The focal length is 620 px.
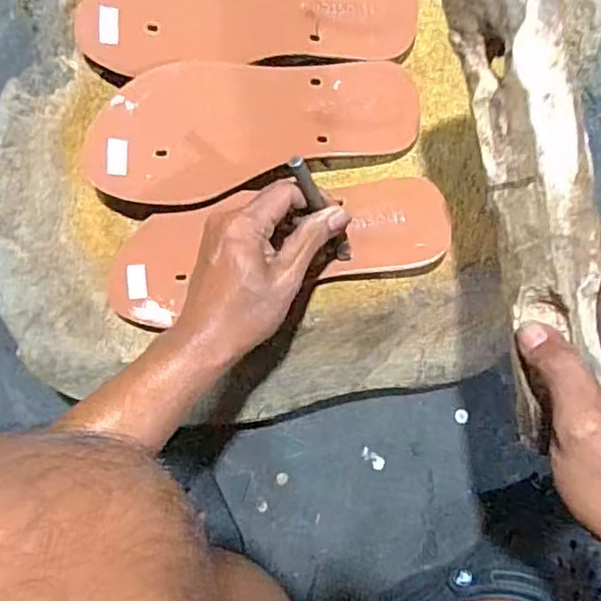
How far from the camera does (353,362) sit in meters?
0.498

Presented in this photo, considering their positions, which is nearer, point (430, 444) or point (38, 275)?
point (38, 275)

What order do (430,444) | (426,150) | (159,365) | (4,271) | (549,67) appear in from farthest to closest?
(430,444), (426,150), (4,271), (159,365), (549,67)

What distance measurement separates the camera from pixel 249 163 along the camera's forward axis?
46.4 centimetres

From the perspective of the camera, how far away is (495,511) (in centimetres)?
54.0

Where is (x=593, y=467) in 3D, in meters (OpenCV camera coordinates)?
(0.137, 0.078, 0.294)

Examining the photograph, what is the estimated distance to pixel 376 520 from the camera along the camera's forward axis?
546 mm

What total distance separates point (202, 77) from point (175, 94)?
0.079 feet

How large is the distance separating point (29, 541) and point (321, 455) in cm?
43.1

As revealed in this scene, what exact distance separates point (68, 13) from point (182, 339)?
0.869 feet

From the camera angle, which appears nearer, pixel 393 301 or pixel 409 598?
pixel 393 301

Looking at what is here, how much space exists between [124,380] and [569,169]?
0.273 metres

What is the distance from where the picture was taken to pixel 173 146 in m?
0.451

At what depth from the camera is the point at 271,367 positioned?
48.2 centimetres

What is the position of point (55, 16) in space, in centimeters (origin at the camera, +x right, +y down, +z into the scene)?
(-18.2, -21.0, 45.4)

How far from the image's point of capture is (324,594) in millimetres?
536

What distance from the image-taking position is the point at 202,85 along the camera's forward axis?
45.5 cm

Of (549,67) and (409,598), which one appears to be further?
(409,598)

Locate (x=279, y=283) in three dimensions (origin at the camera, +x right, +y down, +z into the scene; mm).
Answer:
(-14, -11, 396)

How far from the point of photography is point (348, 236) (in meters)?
0.459

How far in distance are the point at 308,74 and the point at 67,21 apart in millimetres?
183

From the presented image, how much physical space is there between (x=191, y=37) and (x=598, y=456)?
389mm

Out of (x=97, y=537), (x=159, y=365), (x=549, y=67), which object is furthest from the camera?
(x=159, y=365)
